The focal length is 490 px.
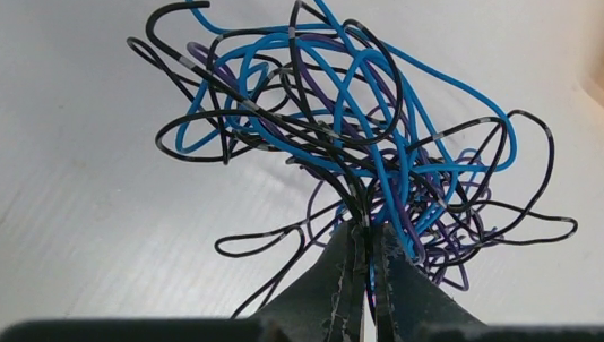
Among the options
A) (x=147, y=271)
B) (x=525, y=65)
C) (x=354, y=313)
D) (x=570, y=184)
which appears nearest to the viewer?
(x=354, y=313)

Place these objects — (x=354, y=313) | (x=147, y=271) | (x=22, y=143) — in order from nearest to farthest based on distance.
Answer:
(x=354, y=313)
(x=22, y=143)
(x=147, y=271)

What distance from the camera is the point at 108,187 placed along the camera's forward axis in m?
0.23

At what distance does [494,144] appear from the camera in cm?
27.2

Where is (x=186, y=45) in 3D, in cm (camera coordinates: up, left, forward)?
(5.3, 4.8, 21.7)

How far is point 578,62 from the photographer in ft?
0.90

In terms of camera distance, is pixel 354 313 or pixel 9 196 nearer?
pixel 354 313

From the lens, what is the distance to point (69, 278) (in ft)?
0.76

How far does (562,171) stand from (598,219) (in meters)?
0.05

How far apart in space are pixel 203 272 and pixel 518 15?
21.4cm

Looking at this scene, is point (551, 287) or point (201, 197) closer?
point (201, 197)

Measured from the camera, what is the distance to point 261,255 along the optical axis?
25.2 centimetres

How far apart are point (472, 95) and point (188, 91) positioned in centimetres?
14.4

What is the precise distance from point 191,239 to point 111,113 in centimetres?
6.6

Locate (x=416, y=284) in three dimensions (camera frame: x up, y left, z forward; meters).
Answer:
(-0.022, -0.022, 0.092)

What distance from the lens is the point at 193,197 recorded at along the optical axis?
0.24m

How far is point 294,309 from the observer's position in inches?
3.23

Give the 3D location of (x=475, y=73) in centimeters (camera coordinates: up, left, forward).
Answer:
(5.4, -9.5, 25.8)

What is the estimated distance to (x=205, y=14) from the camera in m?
0.22

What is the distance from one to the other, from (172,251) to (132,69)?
3.31 inches

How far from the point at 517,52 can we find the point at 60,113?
22.7 cm

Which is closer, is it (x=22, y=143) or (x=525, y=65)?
(x=22, y=143)

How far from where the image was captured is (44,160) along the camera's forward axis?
0.718 ft
